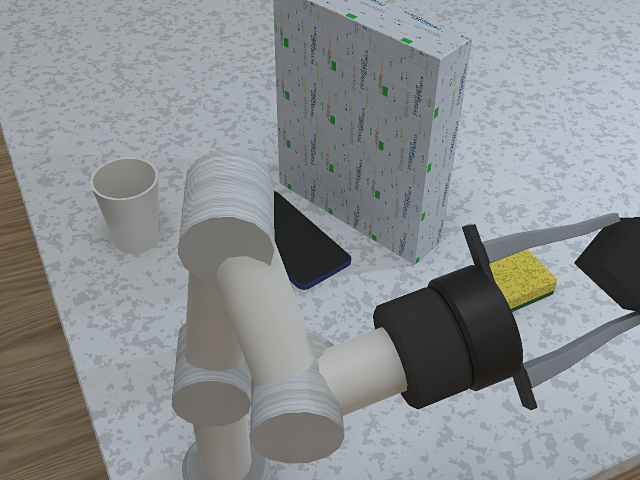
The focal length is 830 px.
The straight-line distance between the phone near [305, 247] and the box near [370, 115] is 18 cm.
Along the camera's viewing axis, the point at [363, 179] is 95 cm out.
The camera is separated from the point at [279, 201] by 104 cm.
Depth-wise, the point at [570, 28] exceeds the phone near [305, 247] by 38 cm.
The estimated depth of the cup near [131, 213] from the camera is 93 cm.
